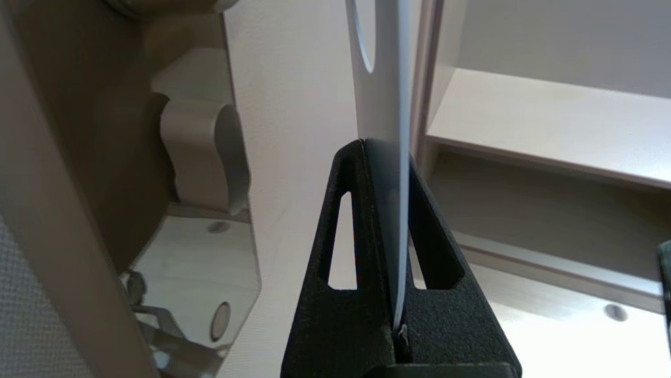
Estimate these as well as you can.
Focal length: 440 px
(1) Please tell me the depth of point (620, 47) as seen from the camera. In meters, please.
Solution: Approximately 1.30 m
(2) What's the depth of point (615, 320) in this frame? In meters, please.
Solution: Approximately 1.18 m
(3) ok so point (424, 42) and point (503, 125), which one is further away from the camera in this shot
Solution: Point (503, 125)
(4) Length of the straight line joining point (424, 42) and point (503, 125)? In meters, please.
Solution: Approximately 0.39 m
(5) How far back from the lens is point (626, 36)? In meters, please.
Solution: Approximately 1.28 m
